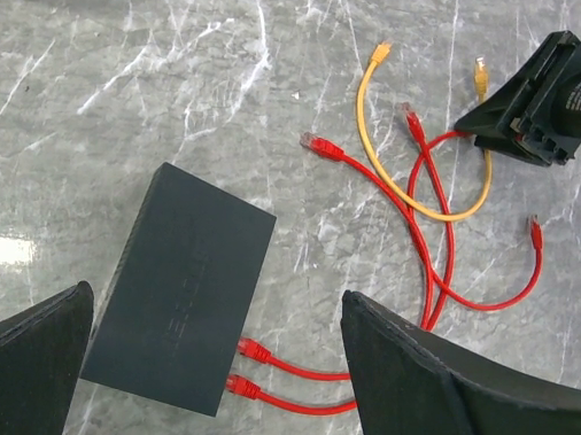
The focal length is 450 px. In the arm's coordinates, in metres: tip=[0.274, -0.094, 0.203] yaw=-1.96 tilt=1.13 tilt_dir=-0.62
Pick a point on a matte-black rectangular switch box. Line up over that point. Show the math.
Matte-black rectangular switch box: at (164, 342)
Spot straight below the gripper: (115, 314)
Error right in the image: about 0.035 m
Error up in the image: about -0.017 m
Image right, in the arm's axes = (cos(yaw), sin(yaw)) = (cos(-1.96), sin(-1.96)) = (-0.379, -0.925)
Image up, in the arm's axes = (-sin(yaw), cos(yaw)) = (0.925, -0.379)
Move = error right * image right + error up * image up = 0.035 * (-0.379, -0.925) + (-0.017) * (0.925, -0.379) = (-0.029, -0.026) m
New position = tip + move = (0.274, -0.094) + (-0.029, -0.026) = (0.245, -0.120) m
Length of the move = sqrt((-0.029)^2 + (-0.026)^2) = 0.039 m
Lined up to begin with (within 0.02 m)? 0.039 >= 0.02, so no
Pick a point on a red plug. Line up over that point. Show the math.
Red plug: at (310, 141)
Spot straight below the gripper: (115, 314)
Error right in the image: about 0.165 m
Error up in the image: about 0.159 m
Image right, in the arm's axes = (cos(yaw), sin(yaw)) = (cos(-1.96), sin(-1.96)) = (-0.379, -0.925)
Image up, in the arm's axes = (-sin(yaw), cos(yaw)) = (0.925, -0.379)
Move = error right * image right + error up * image up = 0.165 * (-0.379, -0.925) + 0.159 * (0.925, -0.379) = (0.085, -0.213) m
New position = tip + move = (0.274, -0.094) + (0.085, -0.213) = (0.359, -0.307) m
Length of the move = sqrt(0.085^2 + (-0.213)^2) = 0.229 m
Lined up to begin with (within 0.02 m)? 0.229 >= 0.02, so no
